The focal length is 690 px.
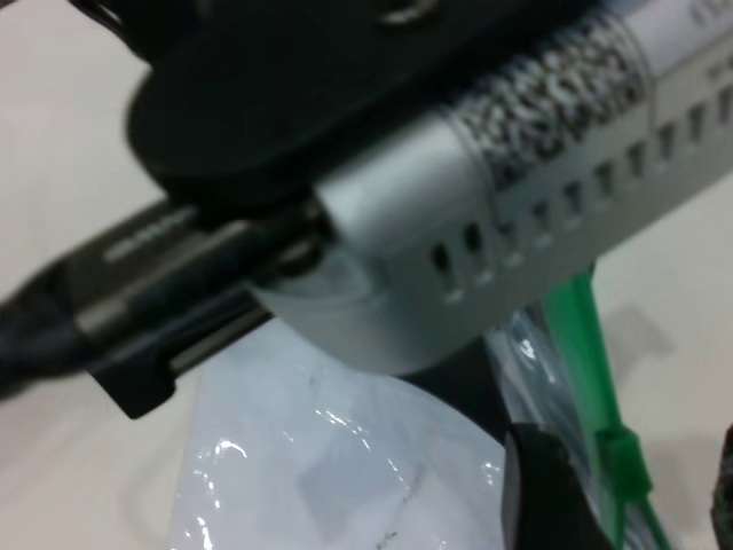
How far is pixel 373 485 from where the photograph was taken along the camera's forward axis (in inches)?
10.55

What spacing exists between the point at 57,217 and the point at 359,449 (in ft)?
0.738

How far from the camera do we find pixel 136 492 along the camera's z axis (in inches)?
11.32

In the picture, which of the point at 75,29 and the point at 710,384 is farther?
the point at 75,29

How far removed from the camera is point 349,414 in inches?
11.20

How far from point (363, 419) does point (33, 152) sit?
0.278m

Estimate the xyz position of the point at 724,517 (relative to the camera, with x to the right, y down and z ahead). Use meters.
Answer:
(0.065, 0.042, 0.125)

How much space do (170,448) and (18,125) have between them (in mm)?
263

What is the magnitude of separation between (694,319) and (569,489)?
192 millimetres

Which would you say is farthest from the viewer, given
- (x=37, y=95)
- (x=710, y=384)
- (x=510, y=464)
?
(x=37, y=95)

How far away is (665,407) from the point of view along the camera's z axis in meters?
0.250

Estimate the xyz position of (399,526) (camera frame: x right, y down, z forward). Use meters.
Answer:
(0.014, 0.090, 0.257)

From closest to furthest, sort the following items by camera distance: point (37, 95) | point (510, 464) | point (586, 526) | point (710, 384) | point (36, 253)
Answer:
point (586, 526), point (510, 464), point (710, 384), point (36, 253), point (37, 95)

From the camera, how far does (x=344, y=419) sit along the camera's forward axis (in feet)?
0.932

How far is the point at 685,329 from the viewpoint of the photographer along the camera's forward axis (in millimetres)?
263

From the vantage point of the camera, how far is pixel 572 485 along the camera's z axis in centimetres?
10.1

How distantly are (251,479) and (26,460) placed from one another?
109 millimetres

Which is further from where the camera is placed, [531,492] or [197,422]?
[197,422]

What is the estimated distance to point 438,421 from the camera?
0.897ft

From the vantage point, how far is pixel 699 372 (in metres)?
0.253

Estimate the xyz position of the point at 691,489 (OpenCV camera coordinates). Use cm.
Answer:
(11.0, 7.0, 23.4)

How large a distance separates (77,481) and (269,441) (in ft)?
0.283

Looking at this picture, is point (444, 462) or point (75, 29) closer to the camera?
point (444, 462)
